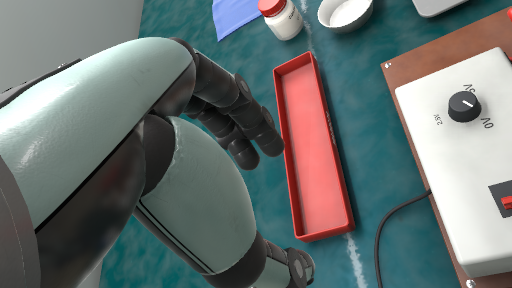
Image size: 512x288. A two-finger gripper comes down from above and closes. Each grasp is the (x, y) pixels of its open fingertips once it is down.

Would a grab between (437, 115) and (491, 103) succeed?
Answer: Yes

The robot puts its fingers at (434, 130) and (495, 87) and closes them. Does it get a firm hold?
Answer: Yes

